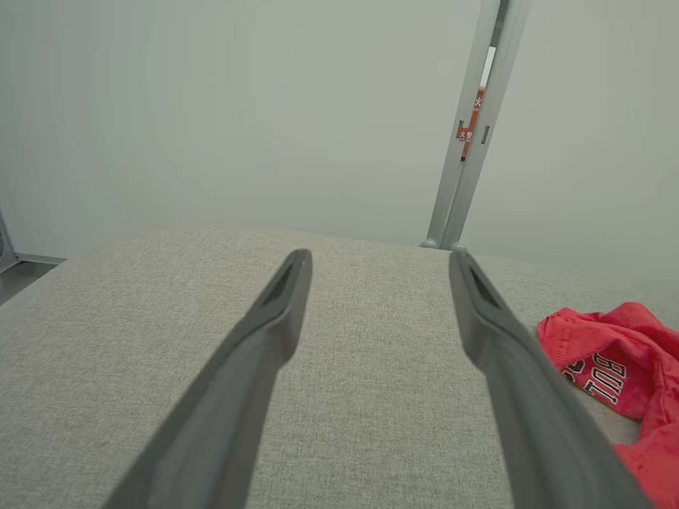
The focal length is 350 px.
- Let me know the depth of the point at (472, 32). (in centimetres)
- That's 57.1 cm.
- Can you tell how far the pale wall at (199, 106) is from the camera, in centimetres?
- That's 66.6 cm.
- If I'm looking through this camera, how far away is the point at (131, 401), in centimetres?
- It's about 23.0 cm away.
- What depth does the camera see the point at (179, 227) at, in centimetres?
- Roughly 44.3 cm.
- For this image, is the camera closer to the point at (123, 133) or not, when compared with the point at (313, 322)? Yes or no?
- no
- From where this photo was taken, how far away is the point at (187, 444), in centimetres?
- Roughly 5.7 cm from the viewpoint.
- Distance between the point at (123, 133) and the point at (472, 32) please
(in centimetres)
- About 68.7 cm, straight-line.
